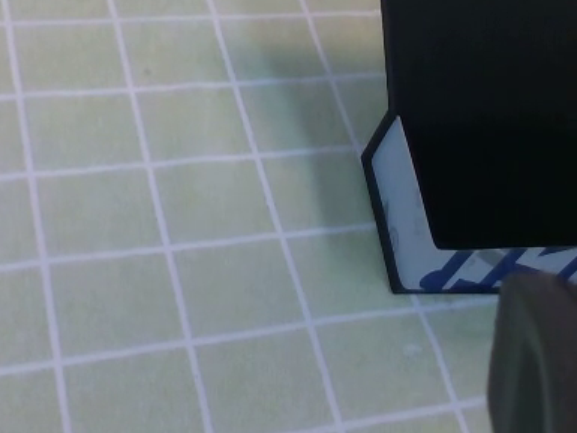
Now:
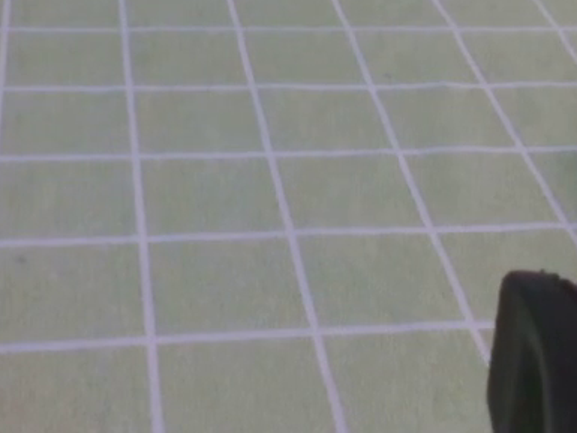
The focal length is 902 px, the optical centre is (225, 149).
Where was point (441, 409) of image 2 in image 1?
[153, 426]
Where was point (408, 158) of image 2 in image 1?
[156, 171]
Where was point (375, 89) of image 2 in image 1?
[135, 92]
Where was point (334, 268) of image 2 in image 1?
[80, 296]
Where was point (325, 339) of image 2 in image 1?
[65, 369]
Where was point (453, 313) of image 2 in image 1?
[175, 332]
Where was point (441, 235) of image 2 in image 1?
[175, 253]
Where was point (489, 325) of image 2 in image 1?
[203, 342]
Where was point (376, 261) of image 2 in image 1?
[117, 285]
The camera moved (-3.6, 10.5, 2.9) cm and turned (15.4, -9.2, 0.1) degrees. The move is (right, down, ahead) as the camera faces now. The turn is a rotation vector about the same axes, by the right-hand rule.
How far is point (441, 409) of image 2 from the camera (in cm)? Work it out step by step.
In image 1: (153, 426)
Lens distortion: small
Corrected for the turn = (153, 426) rotated by (-15.4, 9.2, -0.1) degrees = (300, 723)
Disparity in y = 723 - 409 = 314 px
Pixels from centre = 723 - 149 = 574 px
Depth = (focal length * move down - pixels from centre * move ahead) / disparity = (902 * 10.5 - 574 * 2.9) / 314 = (9471 - 1664.6) / 314 = 7806.4 / 314 = 24.9 cm
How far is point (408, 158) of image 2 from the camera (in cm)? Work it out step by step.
In image 1: (156, 171)
Lens distortion: small
Corrected for the turn = (156, 171) rotated by (-15.4, 9.2, -0.1) degrees = (302, 422)
Disparity in y = 422 - 158 = 264 px
Pixels from centre = 422 - 149 = 273 px
Depth = (focal length * move down - pixels from centre * move ahead) / disparity = (902 * 10.5 - 273 * 2.9) / 264 = (9471 - 791.7) / 264 = 8679.3 / 264 = 32.9 cm
